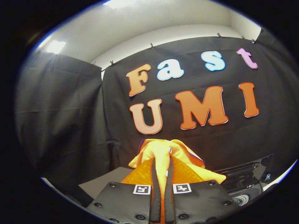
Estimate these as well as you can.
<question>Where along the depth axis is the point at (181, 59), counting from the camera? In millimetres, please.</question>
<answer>That's 768 mm.</answer>
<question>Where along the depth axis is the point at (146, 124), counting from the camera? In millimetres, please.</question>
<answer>That's 868 mm.</answer>
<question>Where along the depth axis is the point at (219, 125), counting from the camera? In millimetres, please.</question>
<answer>That's 597 mm.</answer>
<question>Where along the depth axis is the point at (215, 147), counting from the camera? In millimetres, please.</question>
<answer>That's 599 mm.</answer>
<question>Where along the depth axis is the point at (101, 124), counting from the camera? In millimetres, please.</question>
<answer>That's 926 mm.</answer>
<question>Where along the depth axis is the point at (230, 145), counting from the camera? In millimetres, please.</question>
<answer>That's 538 mm.</answer>
